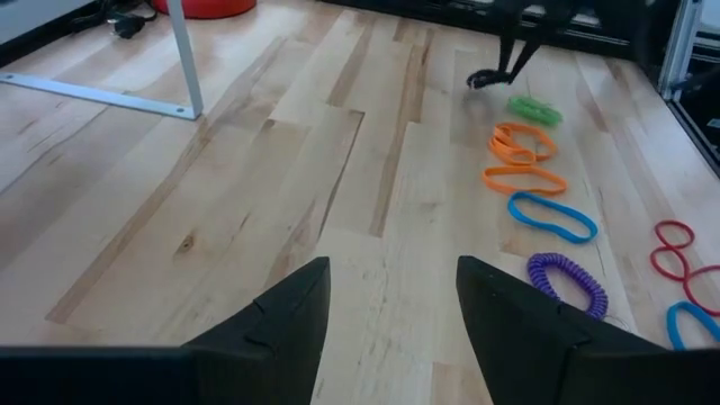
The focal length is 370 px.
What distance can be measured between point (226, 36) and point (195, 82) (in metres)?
0.180

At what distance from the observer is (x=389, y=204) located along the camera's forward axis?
291mm

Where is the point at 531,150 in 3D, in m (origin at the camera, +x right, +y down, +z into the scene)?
(0.168, -0.056, 0.361)

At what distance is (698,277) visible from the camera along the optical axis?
27.2 cm

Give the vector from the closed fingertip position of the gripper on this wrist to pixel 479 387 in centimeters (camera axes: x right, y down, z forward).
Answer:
(5.5, 8.2, 9.2)

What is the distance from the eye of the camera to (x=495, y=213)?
0.973ft

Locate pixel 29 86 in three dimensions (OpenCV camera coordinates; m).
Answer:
(-0.317, -0.114, 0.343)

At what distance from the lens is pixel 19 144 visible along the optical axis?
292mm

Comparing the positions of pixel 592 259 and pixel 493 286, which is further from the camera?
pixel 592 259

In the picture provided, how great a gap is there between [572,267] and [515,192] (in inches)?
3.08

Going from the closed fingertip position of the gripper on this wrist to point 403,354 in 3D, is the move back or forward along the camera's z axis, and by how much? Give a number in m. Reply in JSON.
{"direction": "forward", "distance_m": 0.100}

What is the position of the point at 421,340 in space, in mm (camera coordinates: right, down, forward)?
(35, 80, 217)

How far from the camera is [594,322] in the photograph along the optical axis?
0.067m

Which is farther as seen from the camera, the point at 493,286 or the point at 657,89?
the point at 657,89

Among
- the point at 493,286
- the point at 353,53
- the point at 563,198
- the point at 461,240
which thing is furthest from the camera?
the point at 353,53

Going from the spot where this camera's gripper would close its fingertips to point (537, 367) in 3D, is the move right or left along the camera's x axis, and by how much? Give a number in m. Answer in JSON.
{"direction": "right", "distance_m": 0.022}

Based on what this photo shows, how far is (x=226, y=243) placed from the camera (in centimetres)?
24.9

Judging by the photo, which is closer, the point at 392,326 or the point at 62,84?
the point at 392,326

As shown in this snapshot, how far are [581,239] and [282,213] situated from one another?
23.1cm

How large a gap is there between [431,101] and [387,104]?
5.1 cm

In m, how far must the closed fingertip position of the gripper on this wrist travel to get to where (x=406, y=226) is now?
0.169

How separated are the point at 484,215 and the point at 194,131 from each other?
0.263m

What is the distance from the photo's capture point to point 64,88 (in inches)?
13.69

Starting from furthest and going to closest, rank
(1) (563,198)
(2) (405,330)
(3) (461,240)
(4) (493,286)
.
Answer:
(1) (563,198) > (3) (461,240) > (2) (405,330) > (4) (493,286)

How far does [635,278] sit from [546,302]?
0.828 ft

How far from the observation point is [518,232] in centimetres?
28.4

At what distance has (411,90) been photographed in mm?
416
